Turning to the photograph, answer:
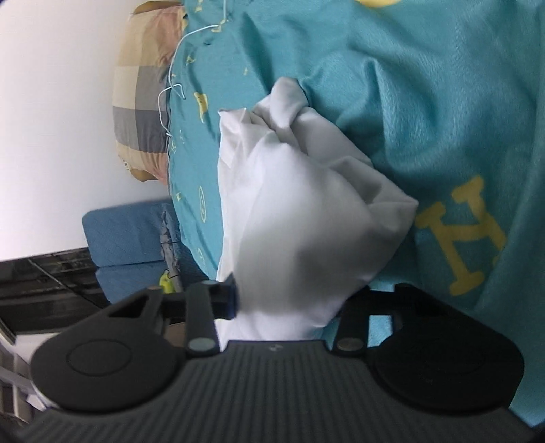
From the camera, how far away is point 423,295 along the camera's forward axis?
0.078 metres

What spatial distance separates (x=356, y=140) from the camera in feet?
0.416

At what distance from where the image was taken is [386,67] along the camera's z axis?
9.0cm

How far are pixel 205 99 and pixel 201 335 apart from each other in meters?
0.442

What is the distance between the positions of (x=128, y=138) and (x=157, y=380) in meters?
1.097

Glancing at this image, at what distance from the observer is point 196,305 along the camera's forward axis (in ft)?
0.252

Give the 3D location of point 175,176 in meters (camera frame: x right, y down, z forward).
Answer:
(-0.334, -0.119, 0.782)

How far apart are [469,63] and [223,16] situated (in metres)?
0.418

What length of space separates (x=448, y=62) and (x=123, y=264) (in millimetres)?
1627

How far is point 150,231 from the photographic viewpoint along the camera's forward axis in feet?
4.347

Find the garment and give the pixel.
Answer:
[300,211]

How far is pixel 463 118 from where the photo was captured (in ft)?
0.245

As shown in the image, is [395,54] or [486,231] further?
[395,54]

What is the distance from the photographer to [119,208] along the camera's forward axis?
1218 millimetres

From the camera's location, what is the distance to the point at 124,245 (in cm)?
127.9

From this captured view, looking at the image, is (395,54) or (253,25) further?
(253,25)

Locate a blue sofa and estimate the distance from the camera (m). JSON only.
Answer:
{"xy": [126, 235], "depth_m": 1.268}

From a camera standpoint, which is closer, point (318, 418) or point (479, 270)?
point (318, 418)

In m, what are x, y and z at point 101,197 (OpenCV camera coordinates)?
(-0.962, -0.082, 1.150)
